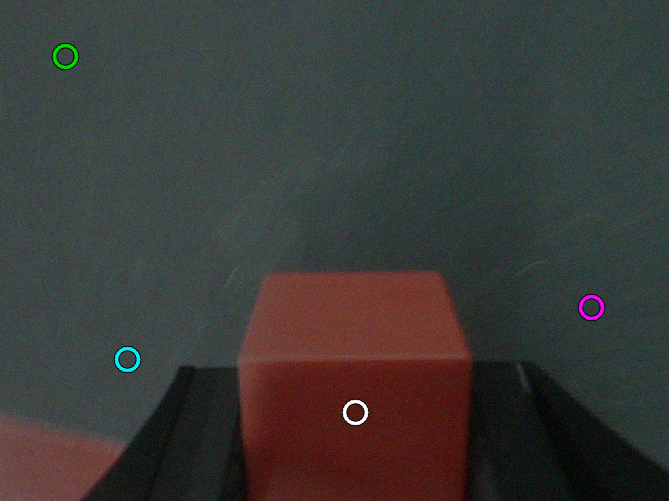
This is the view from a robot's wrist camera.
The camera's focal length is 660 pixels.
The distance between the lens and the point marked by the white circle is 10 cm.
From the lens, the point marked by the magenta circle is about 23 cm away.
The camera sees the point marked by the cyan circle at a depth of 26 cm.
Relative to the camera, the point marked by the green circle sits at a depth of 31 cm.
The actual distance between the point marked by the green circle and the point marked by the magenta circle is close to 26 cm.
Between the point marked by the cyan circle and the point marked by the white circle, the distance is 19 cm.
